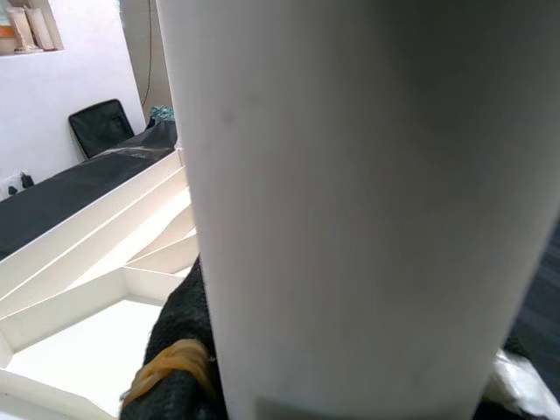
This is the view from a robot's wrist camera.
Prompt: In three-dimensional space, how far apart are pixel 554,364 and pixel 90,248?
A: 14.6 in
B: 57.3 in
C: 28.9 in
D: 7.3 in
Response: A

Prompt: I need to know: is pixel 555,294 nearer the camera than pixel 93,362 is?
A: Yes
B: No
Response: B

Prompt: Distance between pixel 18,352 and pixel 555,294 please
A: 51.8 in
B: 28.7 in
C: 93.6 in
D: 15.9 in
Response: D

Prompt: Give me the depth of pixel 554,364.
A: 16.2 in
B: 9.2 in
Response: B

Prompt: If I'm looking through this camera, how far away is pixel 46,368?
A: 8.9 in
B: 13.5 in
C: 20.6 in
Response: A

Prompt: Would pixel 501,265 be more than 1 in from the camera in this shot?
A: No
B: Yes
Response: B

